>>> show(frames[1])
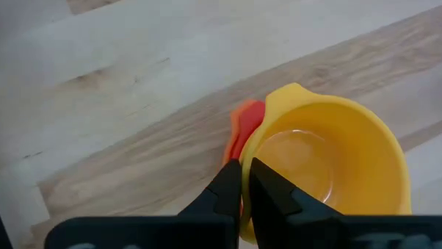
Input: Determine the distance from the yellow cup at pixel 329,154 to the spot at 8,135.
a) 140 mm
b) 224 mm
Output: b
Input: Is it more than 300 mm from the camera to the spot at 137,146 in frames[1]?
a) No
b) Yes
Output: a
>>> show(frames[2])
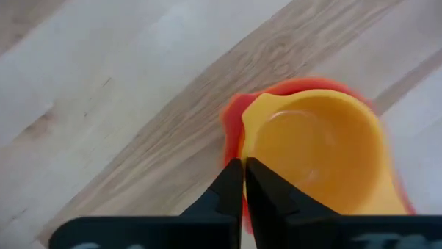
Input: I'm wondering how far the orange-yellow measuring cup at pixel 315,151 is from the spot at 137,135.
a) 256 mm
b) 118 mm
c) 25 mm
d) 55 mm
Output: b
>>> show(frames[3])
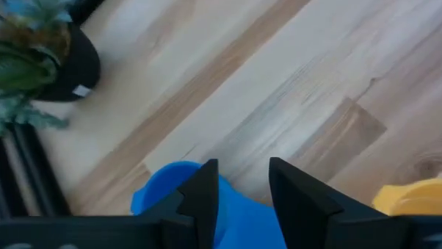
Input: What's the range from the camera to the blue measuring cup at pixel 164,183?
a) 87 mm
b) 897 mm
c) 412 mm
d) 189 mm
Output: d
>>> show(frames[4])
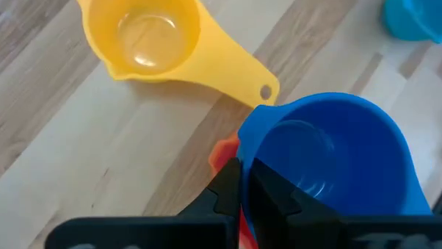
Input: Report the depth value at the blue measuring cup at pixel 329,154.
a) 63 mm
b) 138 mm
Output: b
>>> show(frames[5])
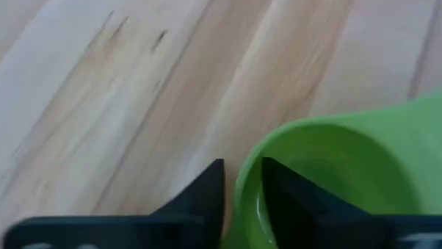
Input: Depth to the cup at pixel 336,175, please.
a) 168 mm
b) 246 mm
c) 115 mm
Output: c
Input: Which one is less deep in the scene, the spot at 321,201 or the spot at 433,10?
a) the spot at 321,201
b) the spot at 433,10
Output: a
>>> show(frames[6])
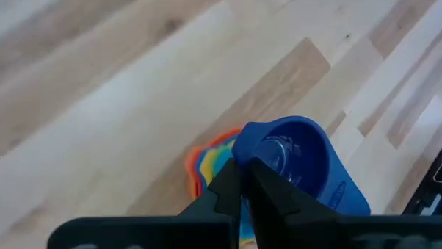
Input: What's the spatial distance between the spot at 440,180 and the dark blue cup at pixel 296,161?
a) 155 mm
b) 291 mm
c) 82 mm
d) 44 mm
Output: b
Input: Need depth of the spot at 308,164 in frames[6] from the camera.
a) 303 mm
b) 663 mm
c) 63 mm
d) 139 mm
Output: d
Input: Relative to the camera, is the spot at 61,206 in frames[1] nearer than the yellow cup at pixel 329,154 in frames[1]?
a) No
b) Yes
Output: a
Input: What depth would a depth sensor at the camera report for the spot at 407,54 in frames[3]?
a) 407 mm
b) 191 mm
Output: b
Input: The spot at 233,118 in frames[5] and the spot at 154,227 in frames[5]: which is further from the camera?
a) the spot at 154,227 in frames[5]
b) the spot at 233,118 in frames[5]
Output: b
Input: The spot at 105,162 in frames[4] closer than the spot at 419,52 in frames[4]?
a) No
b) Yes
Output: b
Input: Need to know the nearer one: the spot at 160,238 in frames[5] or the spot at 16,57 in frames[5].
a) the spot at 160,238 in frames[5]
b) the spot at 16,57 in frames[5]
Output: a
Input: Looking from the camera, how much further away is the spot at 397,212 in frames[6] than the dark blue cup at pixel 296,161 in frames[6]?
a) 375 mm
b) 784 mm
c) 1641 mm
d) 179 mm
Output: d
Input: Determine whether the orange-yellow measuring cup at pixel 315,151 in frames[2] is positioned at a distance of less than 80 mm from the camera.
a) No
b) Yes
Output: a
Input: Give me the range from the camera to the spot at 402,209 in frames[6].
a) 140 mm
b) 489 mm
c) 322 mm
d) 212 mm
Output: c
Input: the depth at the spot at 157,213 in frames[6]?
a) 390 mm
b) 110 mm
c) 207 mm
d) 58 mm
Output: c
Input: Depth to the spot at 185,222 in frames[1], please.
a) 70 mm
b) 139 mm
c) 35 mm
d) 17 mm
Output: c
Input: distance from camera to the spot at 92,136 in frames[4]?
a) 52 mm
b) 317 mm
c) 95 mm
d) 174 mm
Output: d
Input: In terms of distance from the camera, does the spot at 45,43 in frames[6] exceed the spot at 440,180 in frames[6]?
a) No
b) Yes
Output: a
